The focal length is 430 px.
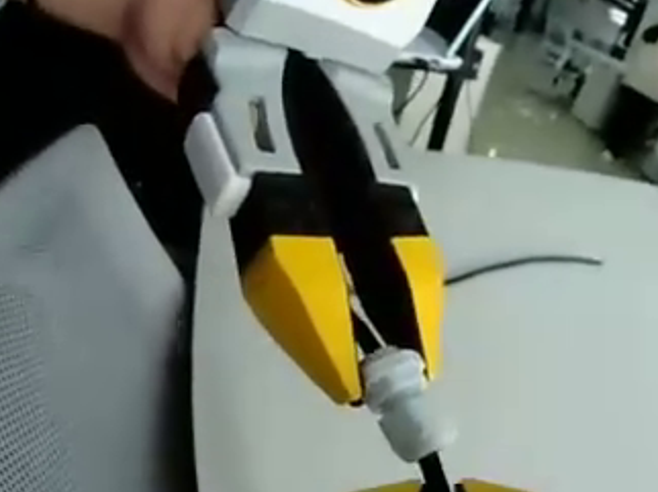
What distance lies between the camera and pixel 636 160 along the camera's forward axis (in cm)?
274.6

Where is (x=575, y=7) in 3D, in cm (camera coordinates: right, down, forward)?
(274.3, -296.8, 398.0)

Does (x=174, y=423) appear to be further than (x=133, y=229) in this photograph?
No

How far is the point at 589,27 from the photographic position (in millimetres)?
3929

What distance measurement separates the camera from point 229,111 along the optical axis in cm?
12.9

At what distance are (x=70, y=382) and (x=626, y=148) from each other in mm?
3789

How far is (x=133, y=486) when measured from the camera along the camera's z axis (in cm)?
22.2

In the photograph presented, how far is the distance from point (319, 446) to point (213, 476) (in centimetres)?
7.6

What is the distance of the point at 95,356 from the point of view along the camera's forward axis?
9.80 inches

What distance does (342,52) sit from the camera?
6.15 inches

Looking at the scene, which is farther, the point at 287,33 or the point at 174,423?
the point at 174,423

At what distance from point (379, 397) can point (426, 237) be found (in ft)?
0.184

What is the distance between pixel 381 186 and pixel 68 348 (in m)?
0.216

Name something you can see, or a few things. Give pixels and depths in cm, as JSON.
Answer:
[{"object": "gland", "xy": [405, 405], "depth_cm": 10.8}]

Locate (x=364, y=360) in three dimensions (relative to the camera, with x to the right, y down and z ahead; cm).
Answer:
(0.9, 3.1, 11.6)

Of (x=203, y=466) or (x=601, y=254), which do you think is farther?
(x=601, y=254)

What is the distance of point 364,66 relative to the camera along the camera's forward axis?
16.5cm

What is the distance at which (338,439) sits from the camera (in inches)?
10.85
